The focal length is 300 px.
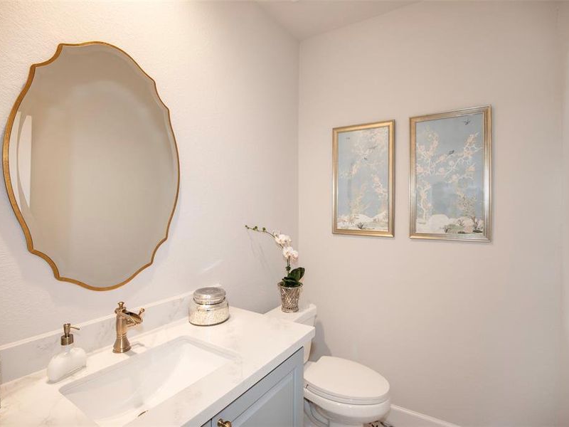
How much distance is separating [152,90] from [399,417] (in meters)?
2.37

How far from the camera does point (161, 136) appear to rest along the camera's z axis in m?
1.31

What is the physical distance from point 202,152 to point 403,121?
131 cm

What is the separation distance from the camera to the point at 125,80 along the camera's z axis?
1.17m

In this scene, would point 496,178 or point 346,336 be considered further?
point 346,336

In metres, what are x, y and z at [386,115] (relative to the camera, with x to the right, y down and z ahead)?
(0.69, -0.66, 2.02)

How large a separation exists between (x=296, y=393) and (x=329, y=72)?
81.1 inches

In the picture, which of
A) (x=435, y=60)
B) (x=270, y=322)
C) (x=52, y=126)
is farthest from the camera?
(x=435, y=60)

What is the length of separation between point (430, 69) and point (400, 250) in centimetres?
116

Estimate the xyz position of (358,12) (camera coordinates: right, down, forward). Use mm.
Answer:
(490, -1338, 1990)

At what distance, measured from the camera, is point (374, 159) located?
206 centimetres

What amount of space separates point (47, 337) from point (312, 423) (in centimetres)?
162

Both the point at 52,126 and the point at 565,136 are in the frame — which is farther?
the point at 565,136

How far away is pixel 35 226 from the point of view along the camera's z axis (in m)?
0.93

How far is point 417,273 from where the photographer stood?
1.91m

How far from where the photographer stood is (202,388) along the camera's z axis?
2.73ft

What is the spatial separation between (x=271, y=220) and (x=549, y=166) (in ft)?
5.19

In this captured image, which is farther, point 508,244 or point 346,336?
point 346,336

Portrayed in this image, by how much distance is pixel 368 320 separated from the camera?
2.08m

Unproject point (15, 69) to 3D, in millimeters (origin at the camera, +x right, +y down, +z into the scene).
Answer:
(-807, -432, 892)

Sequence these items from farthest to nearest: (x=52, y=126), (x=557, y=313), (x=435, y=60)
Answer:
(x=435, y=60), (x=557, y=313), (x=52, y=126)

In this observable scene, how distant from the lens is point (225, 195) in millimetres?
1651

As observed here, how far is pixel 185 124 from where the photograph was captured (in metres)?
1.43
